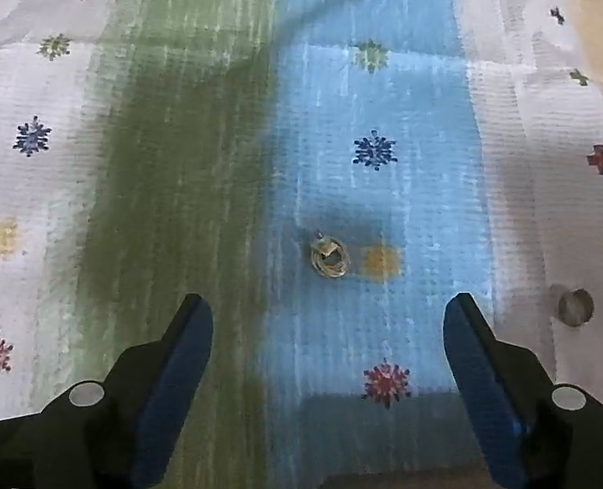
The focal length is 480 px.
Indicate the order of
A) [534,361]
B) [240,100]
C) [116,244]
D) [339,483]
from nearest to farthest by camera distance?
[534,361] → [339,483] → [116,244] → [240,100]

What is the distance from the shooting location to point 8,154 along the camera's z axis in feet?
0.725

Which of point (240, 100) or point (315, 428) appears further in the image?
point (240, 100)

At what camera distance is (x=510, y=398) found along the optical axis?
0.259 ft

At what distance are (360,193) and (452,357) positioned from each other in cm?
13.3

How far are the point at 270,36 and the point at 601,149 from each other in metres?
0.213

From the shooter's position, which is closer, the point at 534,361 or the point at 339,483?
the point at 534,361

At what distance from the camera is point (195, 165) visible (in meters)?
0.231

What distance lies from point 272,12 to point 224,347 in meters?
0.194

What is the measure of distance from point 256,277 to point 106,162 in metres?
0.097

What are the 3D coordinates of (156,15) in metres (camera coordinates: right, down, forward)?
(-0.090, -0.136, 0.256)

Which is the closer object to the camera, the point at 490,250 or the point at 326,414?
the point at 326,414

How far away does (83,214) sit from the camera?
0.217m

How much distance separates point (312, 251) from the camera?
8.81 inches

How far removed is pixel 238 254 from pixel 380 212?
0.072 metres

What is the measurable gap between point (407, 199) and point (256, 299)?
0.293 feet

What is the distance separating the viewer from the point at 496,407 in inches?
3.26

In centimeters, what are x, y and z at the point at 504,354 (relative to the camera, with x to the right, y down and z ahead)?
(4.2, 2.4, 9.1)

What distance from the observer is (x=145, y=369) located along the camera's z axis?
0.091 m

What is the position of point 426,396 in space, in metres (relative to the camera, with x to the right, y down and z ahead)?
(0.056, 0.071, 0.207)

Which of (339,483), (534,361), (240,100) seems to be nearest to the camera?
(534,361)

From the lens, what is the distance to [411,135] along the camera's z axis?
24.4 cm

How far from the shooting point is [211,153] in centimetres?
23.4
